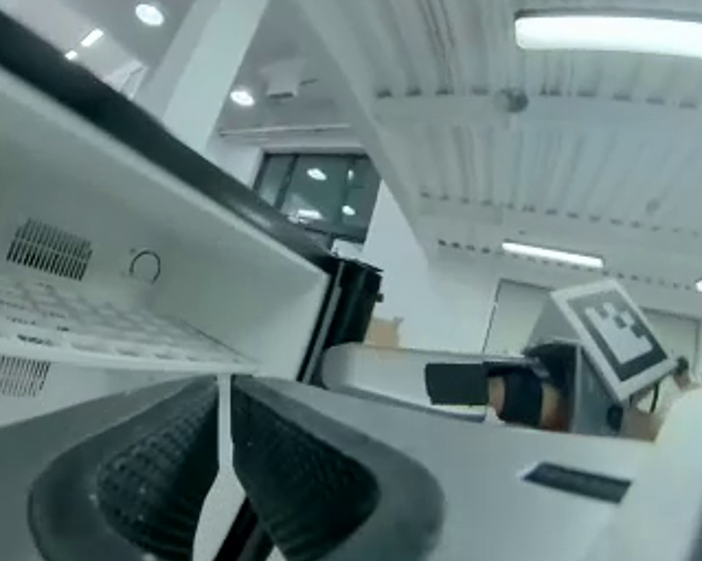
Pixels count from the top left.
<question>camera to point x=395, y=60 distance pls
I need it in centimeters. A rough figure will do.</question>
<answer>Around 210 centimeters</answer>
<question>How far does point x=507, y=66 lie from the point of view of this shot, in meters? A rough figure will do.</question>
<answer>Around 1.92 meters</answer>
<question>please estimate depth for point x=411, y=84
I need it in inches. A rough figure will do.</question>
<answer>Around 91 inches</answer>
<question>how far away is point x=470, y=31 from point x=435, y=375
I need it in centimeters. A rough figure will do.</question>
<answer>Around 225 centimeters</answer>
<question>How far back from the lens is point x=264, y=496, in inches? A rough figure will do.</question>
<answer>Around 4 inches</answer>
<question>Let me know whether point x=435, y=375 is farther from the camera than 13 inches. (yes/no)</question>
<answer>No</answer>
